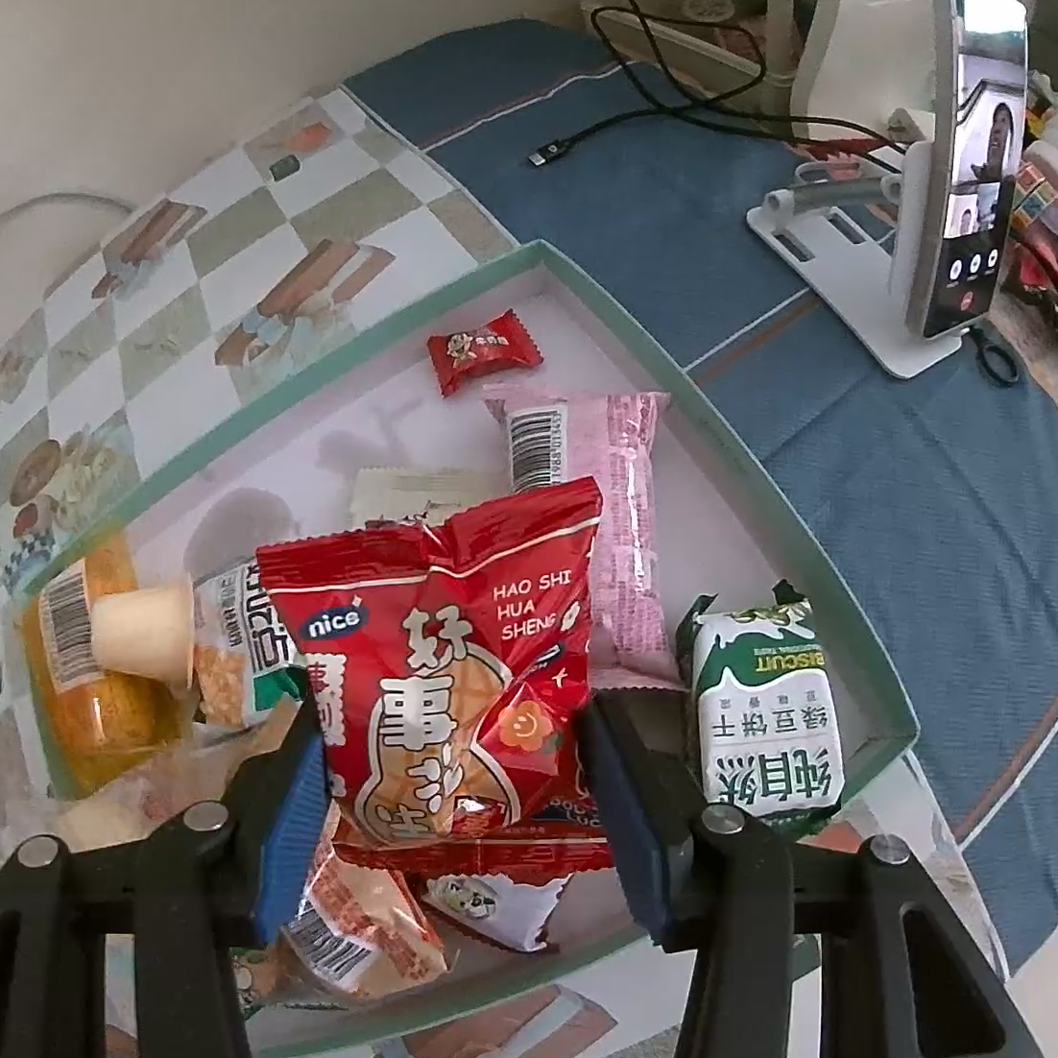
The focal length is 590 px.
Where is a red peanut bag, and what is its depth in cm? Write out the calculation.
Location: (445, 667)
Edges: (427, 524), (494, 830)
Size in pixels = √((494 - 427)² + (830 - 524)²) = 313 px
Real size ≈ 5.9 cm
Depth = focal length × real size / size in pixels = 590 × 5.9 / 313 = 11.1 cm
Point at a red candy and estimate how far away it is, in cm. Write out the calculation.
Location: (484, 350)
Edges: (433, 368), (530, 336)
Size in pixels = √((530 - 433)² + (368 - 336)²) = 102 px
Real size ≈ 4.2 cm
Depth = focal length × real size / size in pixels = 590 × 4.2 / 102 = 24.3 cm
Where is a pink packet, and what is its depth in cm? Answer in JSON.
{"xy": [623, 496], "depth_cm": 16.8}
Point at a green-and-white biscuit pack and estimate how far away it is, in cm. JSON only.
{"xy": [773, 728], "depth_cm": 13.5}
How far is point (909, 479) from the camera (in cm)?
18.1
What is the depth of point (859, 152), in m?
0.220
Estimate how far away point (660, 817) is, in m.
0.074
